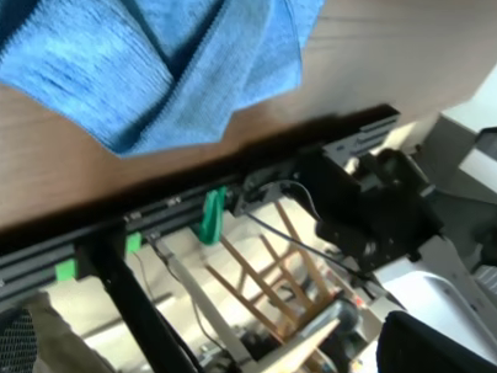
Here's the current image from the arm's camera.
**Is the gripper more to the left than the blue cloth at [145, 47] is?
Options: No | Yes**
No

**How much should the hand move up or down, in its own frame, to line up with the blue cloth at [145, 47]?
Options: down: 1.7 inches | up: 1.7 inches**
up: 1.7 inches

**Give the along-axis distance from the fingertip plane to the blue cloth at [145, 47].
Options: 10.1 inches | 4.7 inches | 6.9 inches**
6.9 inches

